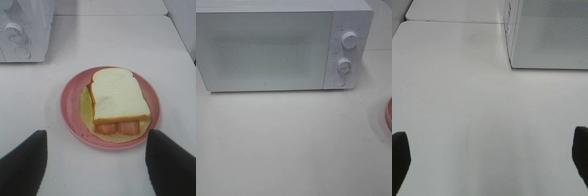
What is the Euclidean distance from the gripper fingertips to the sandwich located at <118, 101>? Answer in millimeters.
Answer:
281 mm
What is the projected distance from the fingertips to the round pink plate located at <70, 107> along the approach direction? Answer in millimeters.
Answer:
297 mm
In this wrist-cam shot, is the round pink plate located at <70, 107> right of the fingers? (Y/N)
Answer:
N
